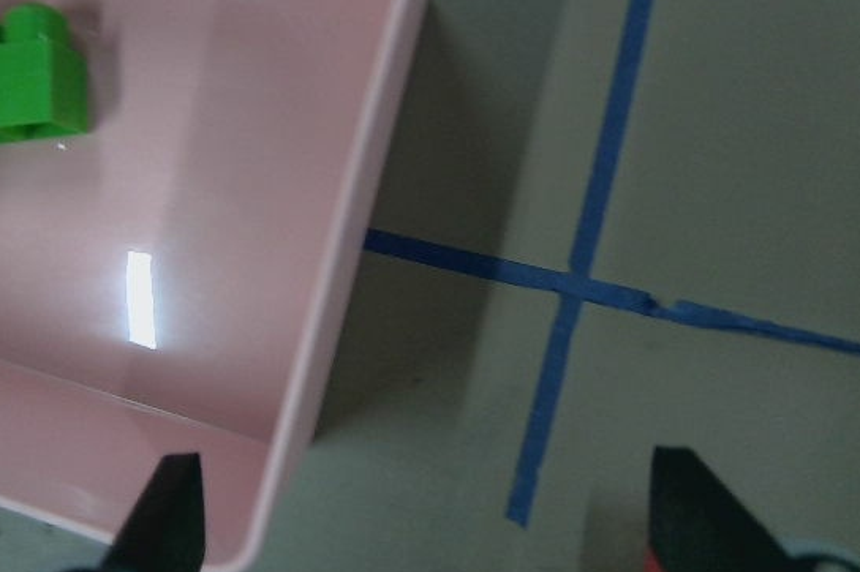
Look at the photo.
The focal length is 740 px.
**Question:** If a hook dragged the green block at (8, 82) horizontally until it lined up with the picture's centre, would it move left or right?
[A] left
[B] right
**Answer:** [B] right

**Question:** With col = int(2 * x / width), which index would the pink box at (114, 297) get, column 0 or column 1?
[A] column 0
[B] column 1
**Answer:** [A] column 0

